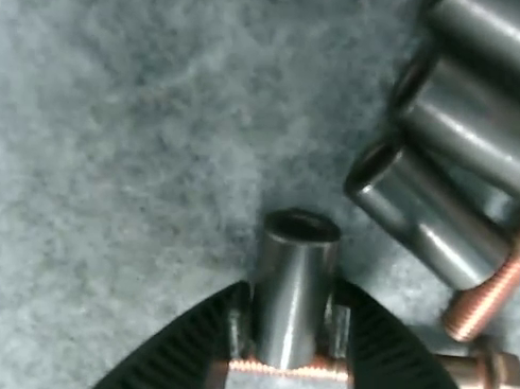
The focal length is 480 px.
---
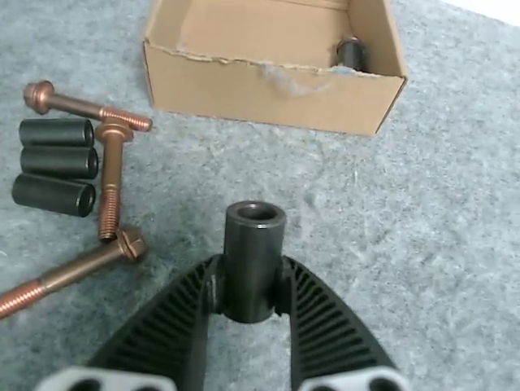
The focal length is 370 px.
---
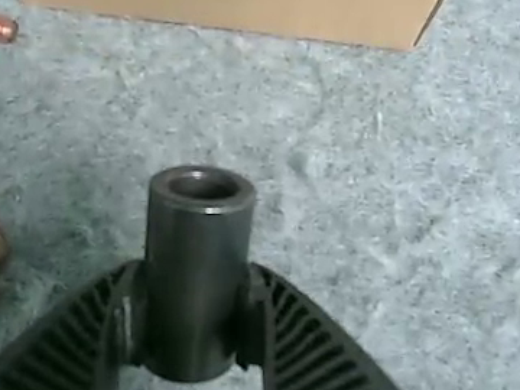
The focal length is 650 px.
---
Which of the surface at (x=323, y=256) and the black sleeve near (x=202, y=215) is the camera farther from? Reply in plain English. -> The surface at (x=323, y=256) is the more distant one.
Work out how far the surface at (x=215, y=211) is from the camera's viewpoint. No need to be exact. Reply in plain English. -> Maybe 11 centimetres.
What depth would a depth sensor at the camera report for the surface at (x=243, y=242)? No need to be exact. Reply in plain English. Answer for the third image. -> That's 12 centimetres.
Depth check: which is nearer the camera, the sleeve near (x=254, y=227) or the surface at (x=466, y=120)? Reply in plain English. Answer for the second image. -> The sleeve near (x=254, y=227), it seems.
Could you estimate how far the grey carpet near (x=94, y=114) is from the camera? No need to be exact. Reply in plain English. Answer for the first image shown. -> About 11 centimetres.
